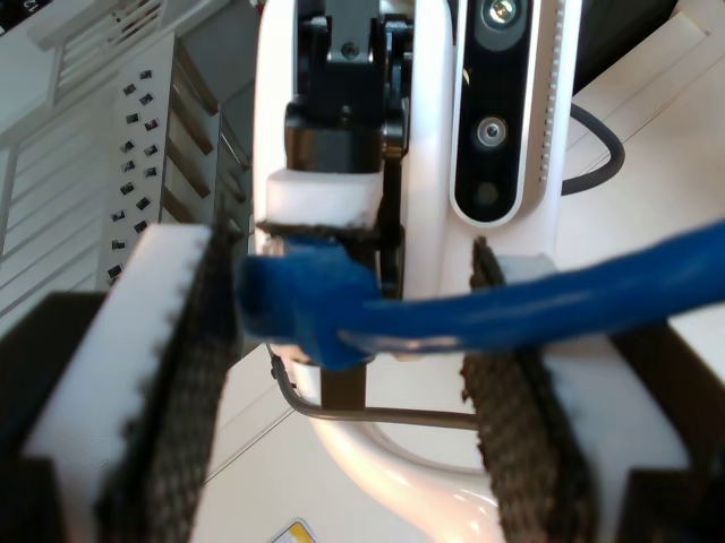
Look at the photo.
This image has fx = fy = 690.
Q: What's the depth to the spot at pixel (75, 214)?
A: 349 centimeters from the camera.
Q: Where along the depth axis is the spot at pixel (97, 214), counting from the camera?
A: It's 349 centimeters away.
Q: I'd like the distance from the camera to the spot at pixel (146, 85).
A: That's 352 centimeters.
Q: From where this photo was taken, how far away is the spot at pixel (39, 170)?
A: 347 centimeters, roughly.
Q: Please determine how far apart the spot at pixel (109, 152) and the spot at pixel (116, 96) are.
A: Looks like 28 centimeters.
